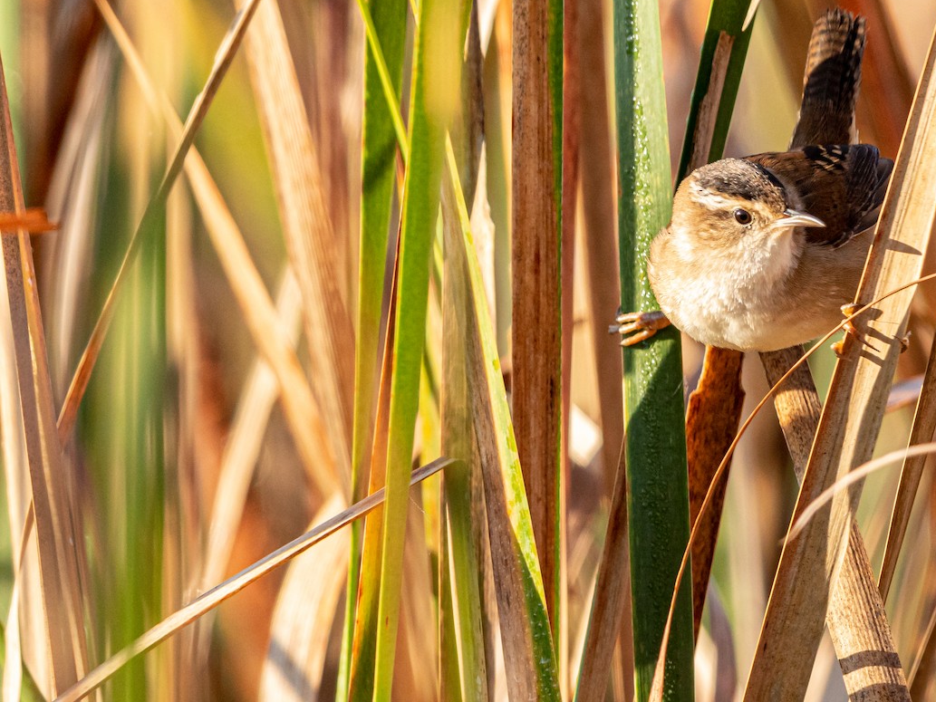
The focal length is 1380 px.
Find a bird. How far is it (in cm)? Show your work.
Position in the image: (776, 221)
Opposite edges: (700, 341), (863, 19)
Size in the image = sqrt((863 - 700)^2 + (341 - 19)^2) = 361 px
Real size: about 8.2 cm
Depth = focal length * real size / size in the image = 1380 * 8.2 / 361 = 31.3 cm
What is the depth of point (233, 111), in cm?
32.3
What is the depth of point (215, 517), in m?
0.328
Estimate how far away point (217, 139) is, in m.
0.325
